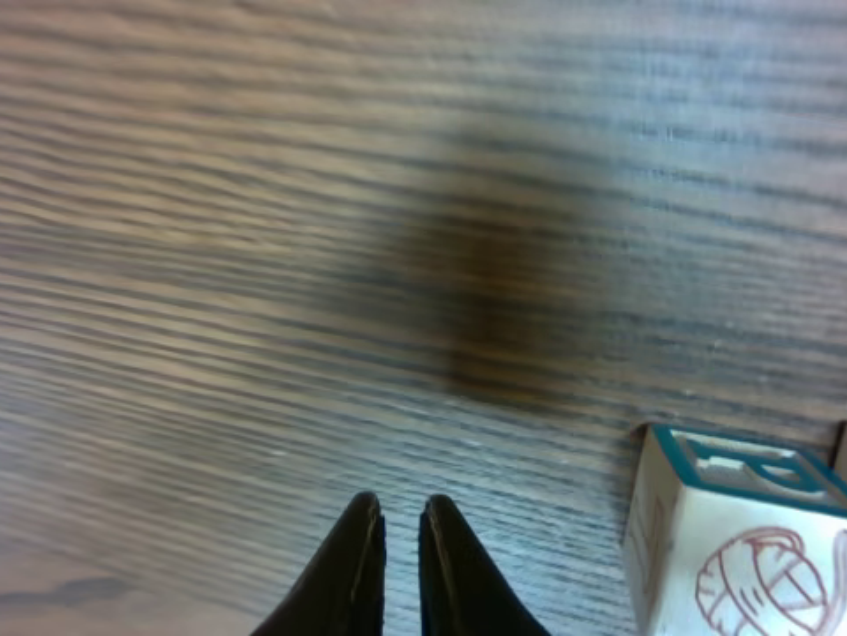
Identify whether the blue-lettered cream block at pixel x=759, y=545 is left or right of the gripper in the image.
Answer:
Should be right.
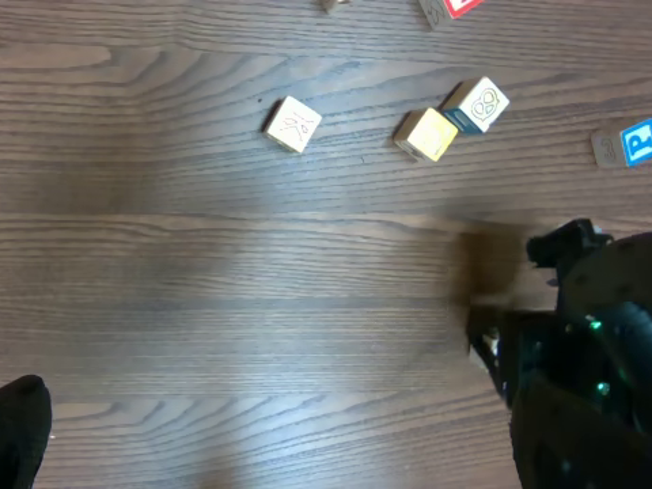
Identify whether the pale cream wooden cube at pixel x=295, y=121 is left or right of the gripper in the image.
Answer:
Should be right.
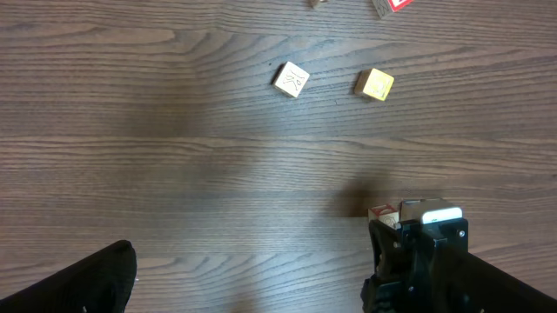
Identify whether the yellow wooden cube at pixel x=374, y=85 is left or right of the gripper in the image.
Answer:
Should be right.
